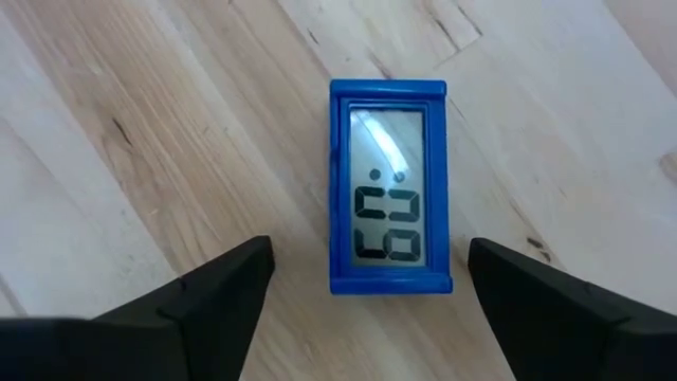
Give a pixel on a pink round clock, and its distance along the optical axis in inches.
not in frame
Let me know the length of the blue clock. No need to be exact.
2 inches
